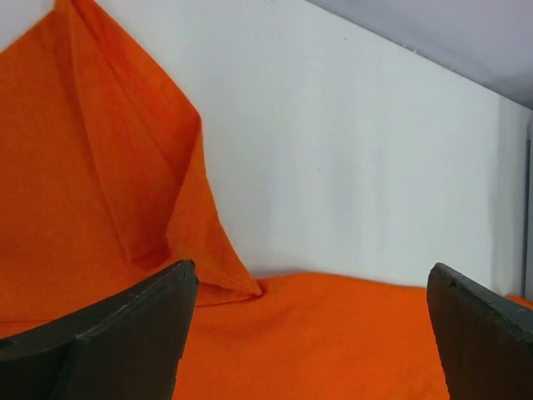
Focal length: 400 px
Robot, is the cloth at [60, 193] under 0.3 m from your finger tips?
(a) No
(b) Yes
(b) Yes
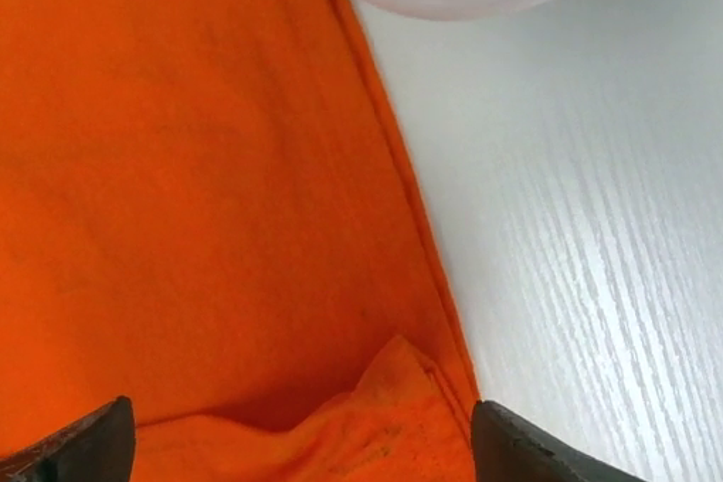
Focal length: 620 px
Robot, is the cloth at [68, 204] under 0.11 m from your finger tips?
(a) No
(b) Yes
(a) No
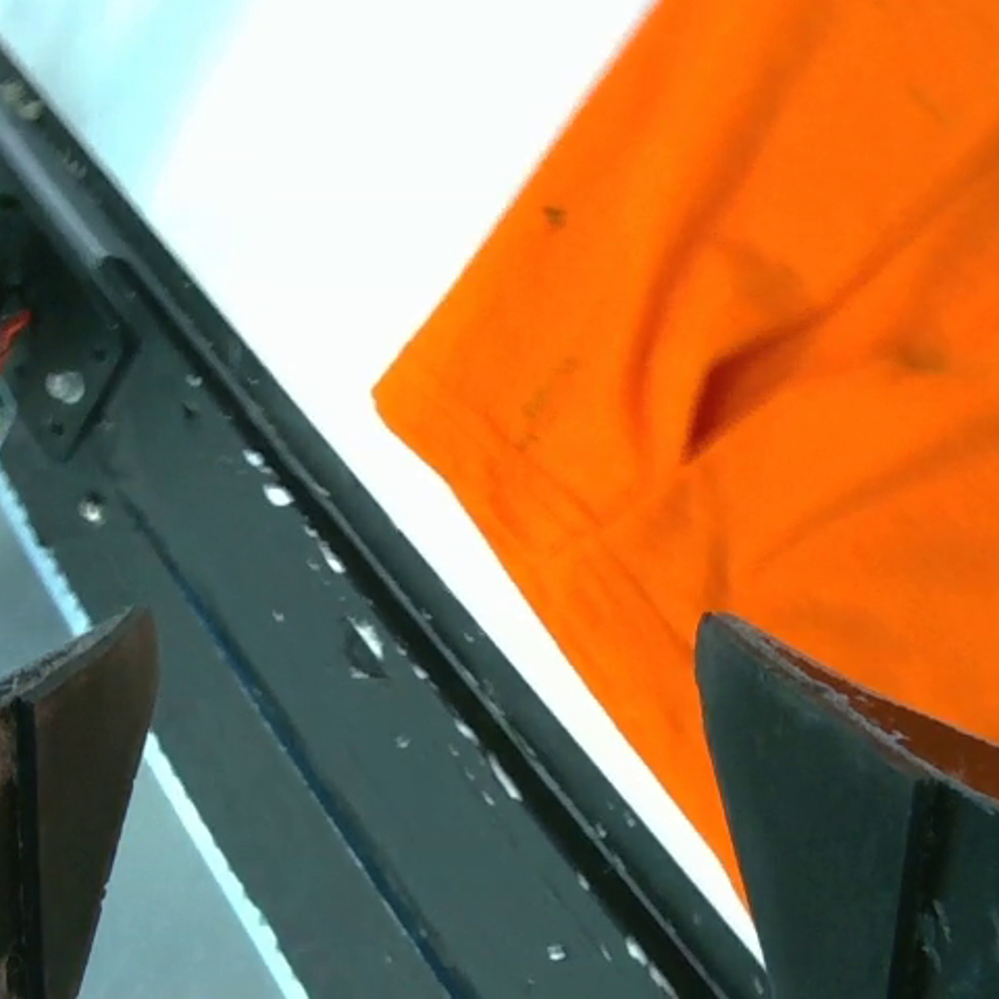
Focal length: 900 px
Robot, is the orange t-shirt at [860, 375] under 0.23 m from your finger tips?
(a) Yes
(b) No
(a) Yes
